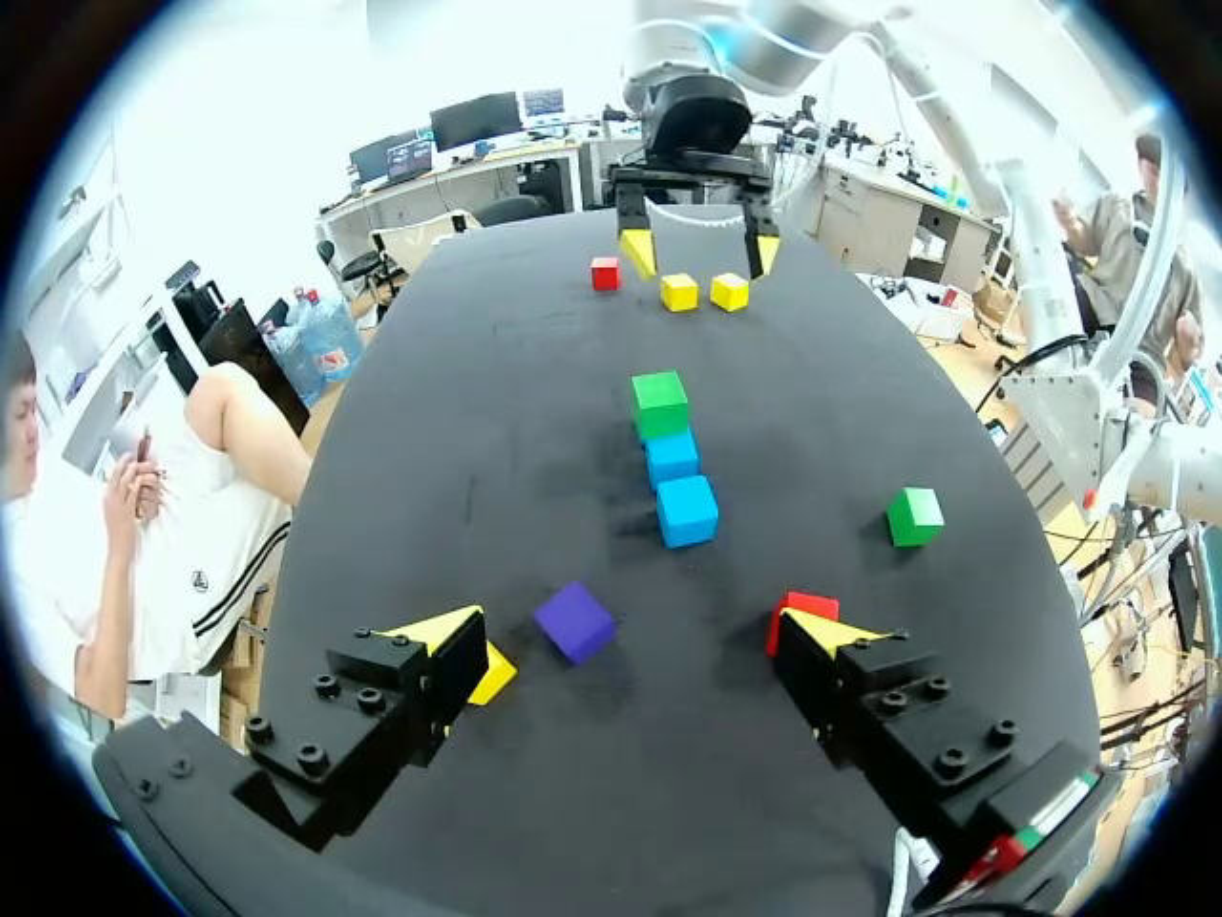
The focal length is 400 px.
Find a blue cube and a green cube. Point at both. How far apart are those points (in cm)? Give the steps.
Blue cube: at (684, 501), depth ≈ 23.2 cm
Green cube: at (913, 514), depth ≈ 21.7 cm
Gap in the image plane ≈ 15.7 cm
Depth gap = 23.2 - 21.7 = 1.5 cm
Distance = √(gap in the image plane² + depth gap²) = √(15.7² + 1.5²) = 15.8 cm
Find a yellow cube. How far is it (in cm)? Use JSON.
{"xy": [680, 295], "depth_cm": 39.6}
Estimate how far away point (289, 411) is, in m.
1.357
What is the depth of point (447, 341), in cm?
40.1
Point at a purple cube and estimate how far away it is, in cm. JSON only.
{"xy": [579, 625], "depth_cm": 19.0}
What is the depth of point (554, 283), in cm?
46.6
